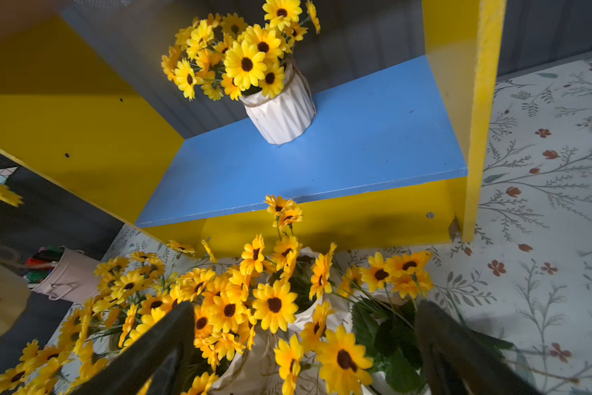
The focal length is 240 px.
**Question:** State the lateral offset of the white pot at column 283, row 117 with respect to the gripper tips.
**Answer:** 38 millimeters to the left, roughly.

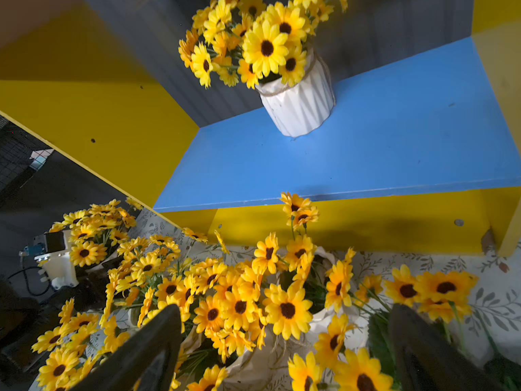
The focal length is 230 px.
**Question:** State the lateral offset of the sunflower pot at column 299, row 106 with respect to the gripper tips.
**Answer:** 11 millimeters to the right, roughly.

